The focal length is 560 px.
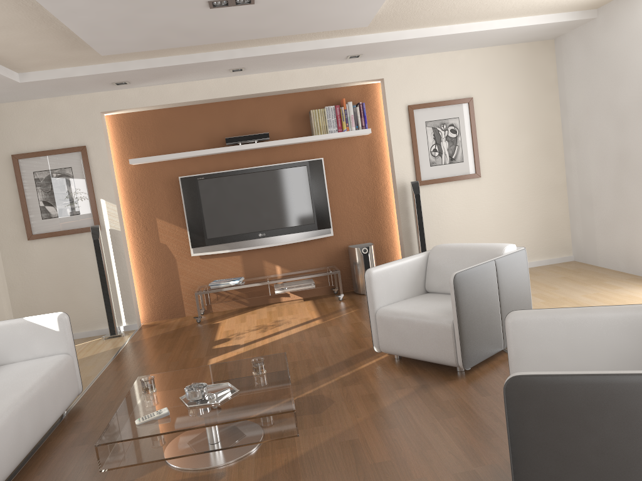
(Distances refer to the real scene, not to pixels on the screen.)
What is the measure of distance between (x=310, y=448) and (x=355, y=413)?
0.42 m

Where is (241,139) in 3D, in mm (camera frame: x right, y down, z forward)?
(-861, -1084, 5990)

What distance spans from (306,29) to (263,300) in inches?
122

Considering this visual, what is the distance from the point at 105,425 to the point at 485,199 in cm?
456

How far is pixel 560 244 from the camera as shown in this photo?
642 centimetres

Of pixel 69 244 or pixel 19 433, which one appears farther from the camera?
pixel 69 244

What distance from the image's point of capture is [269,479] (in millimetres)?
2549

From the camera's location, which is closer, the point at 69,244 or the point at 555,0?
the point at 555,0

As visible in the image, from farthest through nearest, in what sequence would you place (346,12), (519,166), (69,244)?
(519,166)
(69,244)
(346,12)

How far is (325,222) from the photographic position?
20.5ft

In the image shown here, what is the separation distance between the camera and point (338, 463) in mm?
2607

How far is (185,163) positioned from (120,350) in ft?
6.97

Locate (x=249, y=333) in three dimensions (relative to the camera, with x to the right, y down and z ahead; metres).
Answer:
(-0.66, 0.86, 5.16)

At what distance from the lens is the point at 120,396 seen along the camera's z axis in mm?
3940

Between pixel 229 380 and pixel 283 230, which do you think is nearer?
pixel 229 380

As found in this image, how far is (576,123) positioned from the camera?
5997mm

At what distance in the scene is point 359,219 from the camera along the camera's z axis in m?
6.38

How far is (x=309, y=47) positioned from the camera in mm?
5112

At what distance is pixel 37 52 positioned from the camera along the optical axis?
4335mm

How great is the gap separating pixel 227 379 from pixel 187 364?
150 centimetres

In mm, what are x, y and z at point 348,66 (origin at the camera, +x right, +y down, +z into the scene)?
(292, -1864, 5958)

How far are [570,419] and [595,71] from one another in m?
4.91

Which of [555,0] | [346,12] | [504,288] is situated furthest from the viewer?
[555,0]
